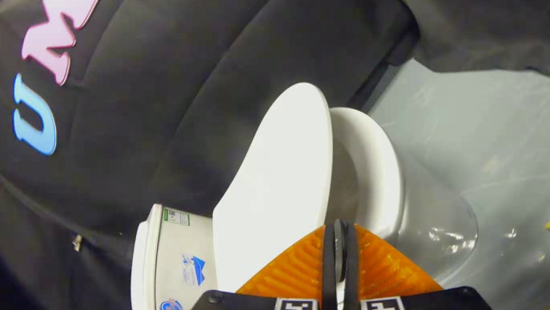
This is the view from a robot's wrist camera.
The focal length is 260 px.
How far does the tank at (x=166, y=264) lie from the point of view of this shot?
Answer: 18.3 in.
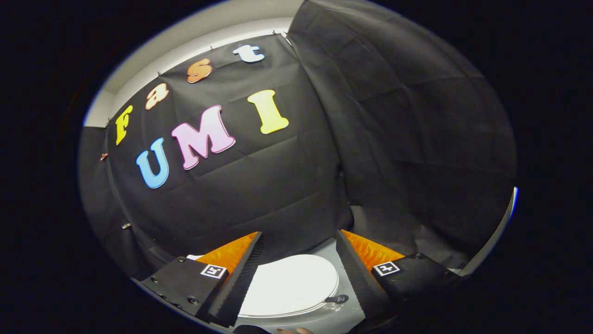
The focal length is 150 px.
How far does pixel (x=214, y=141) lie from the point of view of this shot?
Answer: 29.5 in.
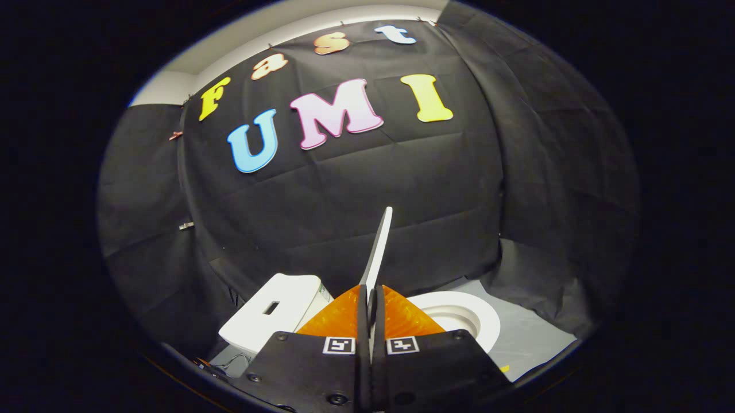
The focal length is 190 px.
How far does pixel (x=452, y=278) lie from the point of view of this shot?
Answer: 37.1 in.
